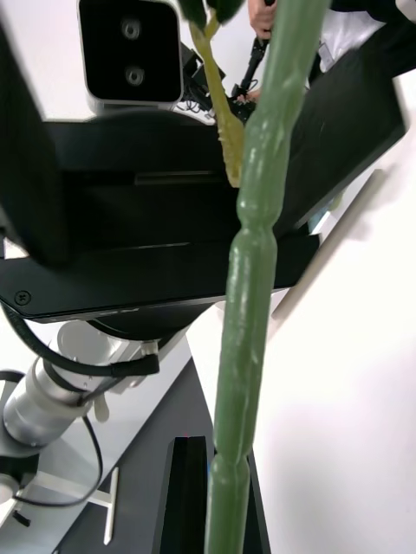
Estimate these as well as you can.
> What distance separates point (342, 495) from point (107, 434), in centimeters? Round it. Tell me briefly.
A straight line from point (342, 495) to point (107, 434) would be 280cm long.
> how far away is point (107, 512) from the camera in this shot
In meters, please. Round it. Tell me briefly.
In camera coordinates, point (107, 512) has a depth of 2.53m.
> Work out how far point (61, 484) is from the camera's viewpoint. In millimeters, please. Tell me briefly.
The z-distance from the camera to point (61, 484) is 2561mm.
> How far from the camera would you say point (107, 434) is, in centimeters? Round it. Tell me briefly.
Looking through the camera, point (107, 434) is about 275cm away.
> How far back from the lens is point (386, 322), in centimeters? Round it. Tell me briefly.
Looking through the camera, point (386, 322) is about 38cm away.
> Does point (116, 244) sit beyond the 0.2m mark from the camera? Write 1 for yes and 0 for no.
0
